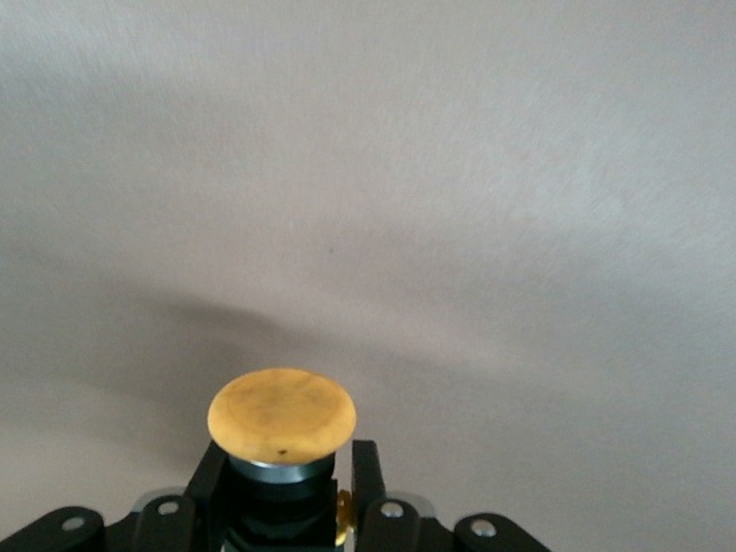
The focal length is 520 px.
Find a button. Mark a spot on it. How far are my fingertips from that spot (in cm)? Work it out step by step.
Where the fingertips would meet: at (293, 489), depth ≈ 16.4 cm
Button: at (280, 415), depth ≈ 13.1 cm
Ahead = object depth - fingertip depth = 13.1 - 16.4 = -3.3 cm
Right of the fingertips ≈ -0.1 cm
Down from the fingertips ≈ -3.1 cm
Distance = sqrt(ahead^2 + right^2 + down^2) = sqrt((-3.3)^2 + (-0.1)^2 + (-3.1)^2) = 4.5 cm
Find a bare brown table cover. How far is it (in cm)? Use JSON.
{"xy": [428, 168], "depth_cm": 19.2}
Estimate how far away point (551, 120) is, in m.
0.189
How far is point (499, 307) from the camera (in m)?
0.208
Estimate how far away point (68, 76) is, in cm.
18.0
